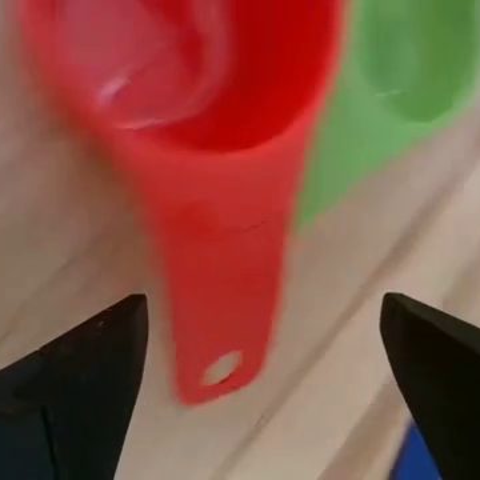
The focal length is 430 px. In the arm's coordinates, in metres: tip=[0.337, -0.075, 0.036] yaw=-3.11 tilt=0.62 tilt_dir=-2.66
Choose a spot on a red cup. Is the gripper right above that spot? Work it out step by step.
Red cup: pixel (194, 79)
Where the gripper would land: (206, 299)
Error right in the picture ≈ -0.007 m
Error up in the picture ≈ 0.062 m
Picture right, in the arm's axes = (cos(yaw), sin(yaw)) = (cos(-3.11), sin(-3.11)) = (-1.000, -0.032)
Picture up, in the arm's axes = (-sin(yaw), cos(yaw)) = (0.032, -1.000)
Move = error right × picture right + error up × picture up = -0.007 × (-1.000, -0.032) + 0.062 × (0.032, -1.000) = (0.009, -0.062) m
New position = tip + move = (0.337, -0.075) + (0.009, -0.062) = (0.346, -0.137) m
Length of the move = √(0.009² + (-0.062)²) = 0.063 m
Lined up (within 0.02 m)? 0.063 ≥ 0.02, so no
